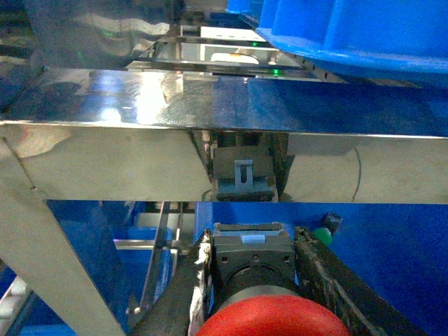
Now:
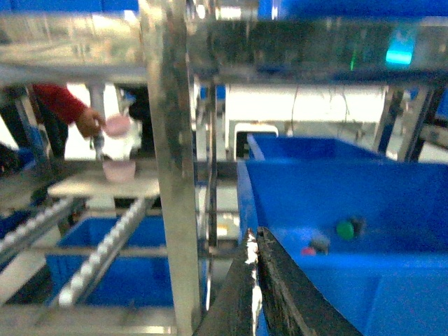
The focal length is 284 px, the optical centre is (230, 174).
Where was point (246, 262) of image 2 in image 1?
on the gripper
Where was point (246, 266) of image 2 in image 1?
on the gripper
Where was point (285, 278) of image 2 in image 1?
on the gripper
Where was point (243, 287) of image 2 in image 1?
on the gripper
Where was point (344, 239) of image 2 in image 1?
hidden
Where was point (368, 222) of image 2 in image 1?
[345, 221]
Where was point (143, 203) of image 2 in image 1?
hidden
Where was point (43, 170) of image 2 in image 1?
out of view
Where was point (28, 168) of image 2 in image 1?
out of view
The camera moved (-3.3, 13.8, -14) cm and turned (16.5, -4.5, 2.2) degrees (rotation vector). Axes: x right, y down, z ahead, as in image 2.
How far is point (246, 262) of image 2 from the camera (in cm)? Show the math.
In image 1: it moves with the camera, so can't triangulate
Depth ≈ 7.9 cm
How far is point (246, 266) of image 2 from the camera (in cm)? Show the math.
In image 1: it moves with the camera, so can't triangulate
Depth ≈ 7.8 cm
